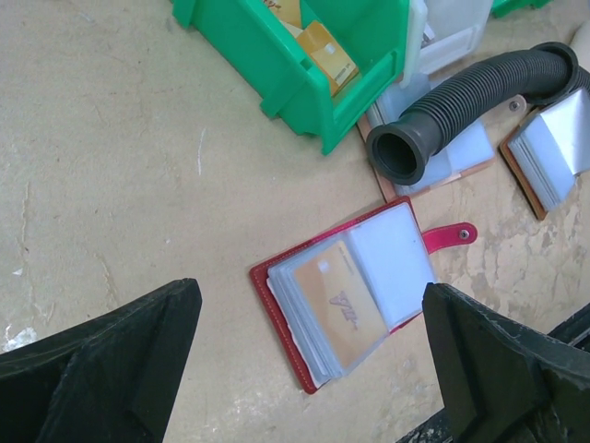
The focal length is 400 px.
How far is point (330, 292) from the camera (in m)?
0.304
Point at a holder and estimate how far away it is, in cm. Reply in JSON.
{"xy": [280, 305], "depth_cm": 29.3}
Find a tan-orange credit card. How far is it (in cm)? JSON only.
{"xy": [340, 300], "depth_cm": 30.9}
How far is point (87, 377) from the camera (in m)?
0.079
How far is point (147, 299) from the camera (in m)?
0.116
